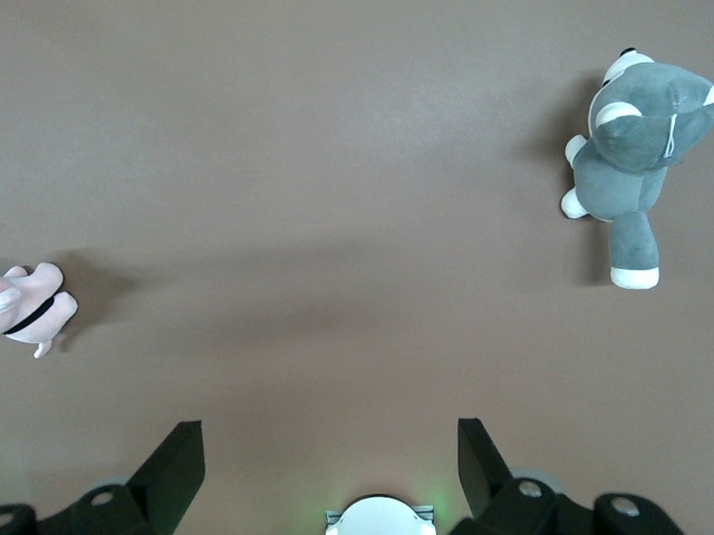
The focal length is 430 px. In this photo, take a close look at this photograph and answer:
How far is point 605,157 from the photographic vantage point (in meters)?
0.502

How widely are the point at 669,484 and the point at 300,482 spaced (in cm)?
60.8

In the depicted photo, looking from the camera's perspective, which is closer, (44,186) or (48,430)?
(44,186)

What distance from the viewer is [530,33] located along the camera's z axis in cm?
56.5

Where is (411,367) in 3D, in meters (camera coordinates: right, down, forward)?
(0.080, 0.153, 0.675)

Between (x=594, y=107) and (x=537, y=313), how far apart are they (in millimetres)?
300

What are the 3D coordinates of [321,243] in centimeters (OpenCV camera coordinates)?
(-5.6, -3.8, 63.9)

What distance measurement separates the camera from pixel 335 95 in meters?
0.593

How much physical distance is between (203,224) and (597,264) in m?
0.582

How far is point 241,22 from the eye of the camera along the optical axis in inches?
22.73

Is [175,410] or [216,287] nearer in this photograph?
[216,287]

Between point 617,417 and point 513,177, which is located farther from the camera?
point 617,417

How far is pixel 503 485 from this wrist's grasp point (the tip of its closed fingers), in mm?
72

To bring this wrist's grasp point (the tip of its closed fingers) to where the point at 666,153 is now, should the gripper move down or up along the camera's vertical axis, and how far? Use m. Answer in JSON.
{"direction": "up", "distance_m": 0.184}

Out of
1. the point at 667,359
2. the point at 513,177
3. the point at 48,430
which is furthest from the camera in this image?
the point at 48,430

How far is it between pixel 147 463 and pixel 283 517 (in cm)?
73.7

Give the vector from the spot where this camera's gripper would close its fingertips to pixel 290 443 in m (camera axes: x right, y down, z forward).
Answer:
(-0.104, 0.229, 0.550)

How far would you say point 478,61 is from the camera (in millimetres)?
575

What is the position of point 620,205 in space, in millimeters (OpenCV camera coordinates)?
(324, -79, 532)

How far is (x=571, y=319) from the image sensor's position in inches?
25.44

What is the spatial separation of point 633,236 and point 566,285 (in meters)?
0.131

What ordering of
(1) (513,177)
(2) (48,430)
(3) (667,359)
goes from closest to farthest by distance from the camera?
(1) (513,177), (3) (667,359), (2) (48,430)

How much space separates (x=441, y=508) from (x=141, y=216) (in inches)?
26.72

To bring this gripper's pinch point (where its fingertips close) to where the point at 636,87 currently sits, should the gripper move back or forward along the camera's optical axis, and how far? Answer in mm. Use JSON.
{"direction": "forward", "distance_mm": 278}

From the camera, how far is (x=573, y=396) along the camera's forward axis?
67.3 cm

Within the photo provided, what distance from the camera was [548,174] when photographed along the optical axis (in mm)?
603

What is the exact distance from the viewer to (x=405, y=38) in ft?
1.880
